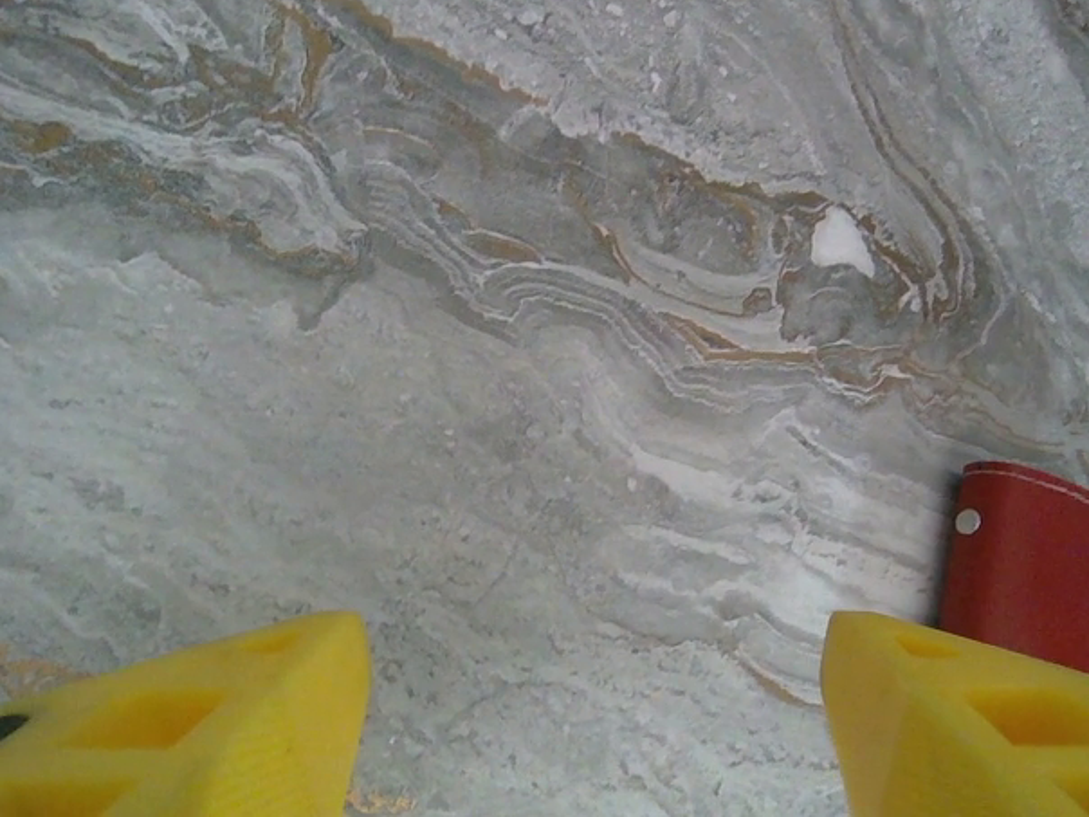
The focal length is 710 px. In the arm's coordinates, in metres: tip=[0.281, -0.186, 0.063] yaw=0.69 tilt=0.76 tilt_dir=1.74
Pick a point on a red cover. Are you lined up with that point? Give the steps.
Red cover: at (1052, 581)
Where the gripper would land if lowered vertically: (488, 611)
Gap right in the image ~ 0.141 m
Gap up in the image ~ 0.001 m
Image right, in the arm's axes = (cos(yaw), sin(yaw)) = (cos(0.69), sin(0.69)) = (0.771, 0.637)
Image up, in the arm's axes = (-sin(yaw), cos(yaw)) = (-0.637, 0.771)
Move = gap right * image right + gap up * image up = 0.141 * (0.771, 0.637) + 0.001 * (-0.637, 0.771) = (0.108, 0.091) m
New position = tip + move = (0.281, -0.186) + (0.108, 0.091) = (0.389, -0.095) m
Distance to move = sqrt(0.108**2 + 0.091**2) = 0.141 m
Lined up (within 0.02 m)? 0.141 >= 0.02, so no
